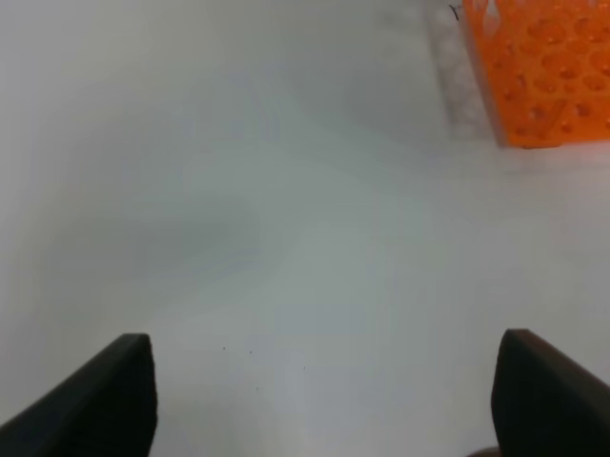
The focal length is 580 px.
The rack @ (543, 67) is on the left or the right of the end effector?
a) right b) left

a

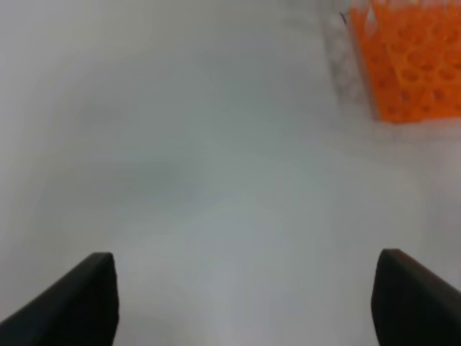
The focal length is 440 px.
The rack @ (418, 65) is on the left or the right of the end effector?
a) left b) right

b

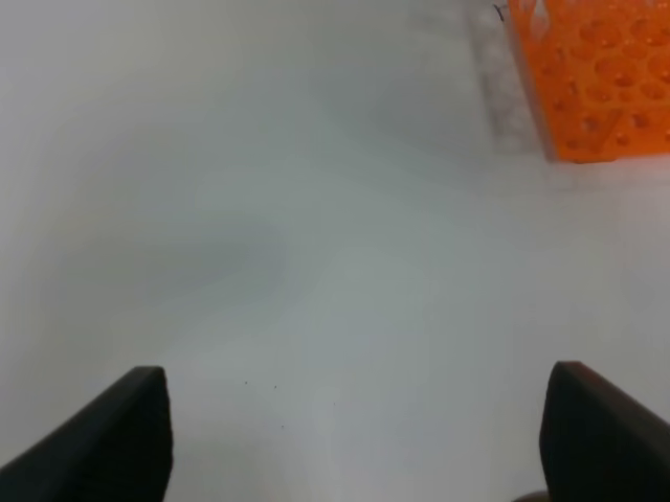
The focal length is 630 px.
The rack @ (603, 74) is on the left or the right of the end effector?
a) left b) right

b

